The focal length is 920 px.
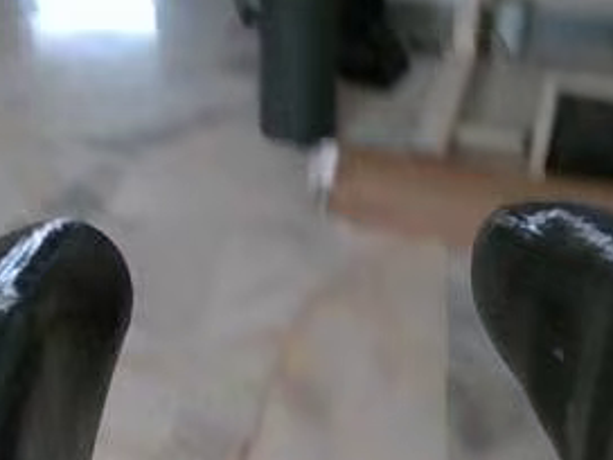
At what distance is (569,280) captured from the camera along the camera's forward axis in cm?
8.6

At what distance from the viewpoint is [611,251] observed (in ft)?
0.269

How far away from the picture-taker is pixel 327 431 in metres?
0.988

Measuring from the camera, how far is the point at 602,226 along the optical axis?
0.297 ft

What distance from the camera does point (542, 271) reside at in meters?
0.092

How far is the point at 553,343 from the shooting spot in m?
0.089
